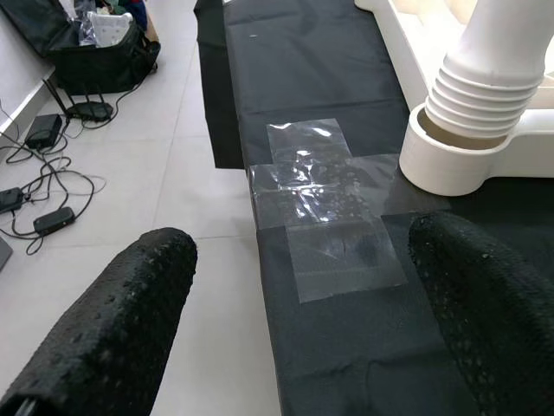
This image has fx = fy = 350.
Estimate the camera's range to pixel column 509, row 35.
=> 6.6 inches
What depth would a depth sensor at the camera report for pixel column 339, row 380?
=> 6.6 inches
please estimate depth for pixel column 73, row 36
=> 58.3 inches
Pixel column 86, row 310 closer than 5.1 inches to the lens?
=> yep
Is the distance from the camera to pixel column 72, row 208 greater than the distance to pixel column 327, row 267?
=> yep
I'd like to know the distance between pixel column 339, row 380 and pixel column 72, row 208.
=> 45.9 inches
